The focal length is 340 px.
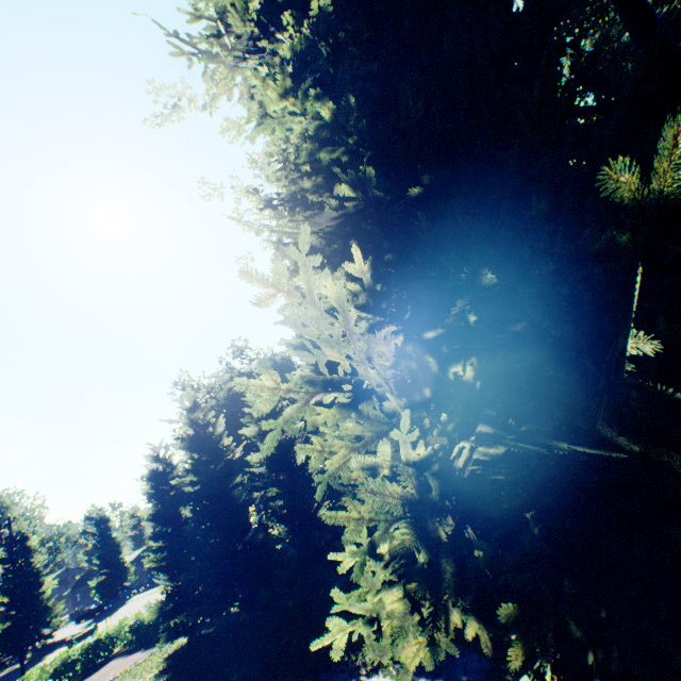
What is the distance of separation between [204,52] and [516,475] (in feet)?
40.1

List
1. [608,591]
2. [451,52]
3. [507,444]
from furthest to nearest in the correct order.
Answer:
[451,52] → [608,591] → [507,444]

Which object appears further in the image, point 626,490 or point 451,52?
point 451,52

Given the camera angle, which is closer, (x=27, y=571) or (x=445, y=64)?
(x=445, y=64)

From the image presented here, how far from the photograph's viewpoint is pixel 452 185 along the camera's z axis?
18.9ft

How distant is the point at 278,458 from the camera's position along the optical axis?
61.3ft

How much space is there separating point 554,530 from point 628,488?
4.53 feet

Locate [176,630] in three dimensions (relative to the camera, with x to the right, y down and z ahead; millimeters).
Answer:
(-9543, 16832, 19766)

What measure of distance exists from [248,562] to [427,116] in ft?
74.3

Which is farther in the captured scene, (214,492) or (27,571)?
(27,571)

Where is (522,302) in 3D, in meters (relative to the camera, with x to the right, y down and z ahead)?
(1.90, -0.39, 3.54)

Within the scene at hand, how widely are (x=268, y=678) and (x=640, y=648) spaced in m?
14.2

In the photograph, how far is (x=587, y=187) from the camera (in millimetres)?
5352

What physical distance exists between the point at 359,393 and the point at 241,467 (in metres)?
36.2

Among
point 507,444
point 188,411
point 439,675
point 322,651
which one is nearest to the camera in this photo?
point 507,444

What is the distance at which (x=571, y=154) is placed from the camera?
3766mm

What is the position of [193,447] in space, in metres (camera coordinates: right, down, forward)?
(-9.47, 6.88, 21.89)

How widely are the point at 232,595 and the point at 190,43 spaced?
78.3 ft

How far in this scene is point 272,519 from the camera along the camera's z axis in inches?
717

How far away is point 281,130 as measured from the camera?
23.1ft

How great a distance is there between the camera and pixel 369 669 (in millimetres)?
10227

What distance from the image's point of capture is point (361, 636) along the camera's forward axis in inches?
484

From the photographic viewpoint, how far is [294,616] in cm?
1672
